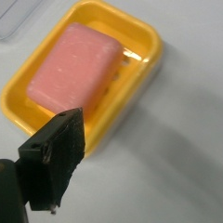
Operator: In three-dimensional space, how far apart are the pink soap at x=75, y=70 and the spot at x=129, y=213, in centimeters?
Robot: Approx. 12.6 cm
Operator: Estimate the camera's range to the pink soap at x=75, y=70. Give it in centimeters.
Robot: Approx. 16.4 cm
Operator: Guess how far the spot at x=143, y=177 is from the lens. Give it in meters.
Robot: Approx. 0.173 m
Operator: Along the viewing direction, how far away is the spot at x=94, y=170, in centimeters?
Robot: Approx. 18.4 cm
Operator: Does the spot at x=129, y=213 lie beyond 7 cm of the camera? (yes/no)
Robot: Yes
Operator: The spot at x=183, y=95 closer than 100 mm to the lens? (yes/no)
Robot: No
